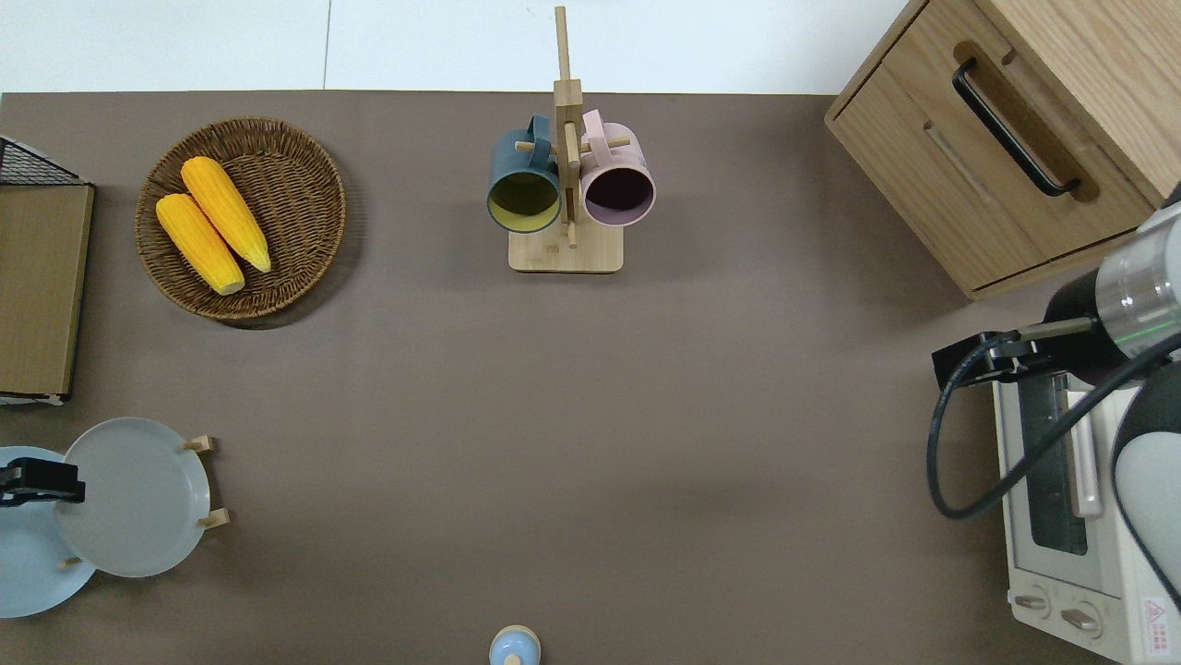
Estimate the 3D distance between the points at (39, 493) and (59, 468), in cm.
3.0
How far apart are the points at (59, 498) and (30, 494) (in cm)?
2.8
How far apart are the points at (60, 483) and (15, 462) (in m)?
0.05
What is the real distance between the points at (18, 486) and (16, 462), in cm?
2.1
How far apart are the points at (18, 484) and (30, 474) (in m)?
0.01
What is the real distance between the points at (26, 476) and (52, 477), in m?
0.03
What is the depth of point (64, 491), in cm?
59.3
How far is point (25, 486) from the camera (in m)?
0.56
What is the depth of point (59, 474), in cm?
60.1
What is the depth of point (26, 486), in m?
0.56
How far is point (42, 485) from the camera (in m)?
0.57
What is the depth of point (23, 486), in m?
0.55
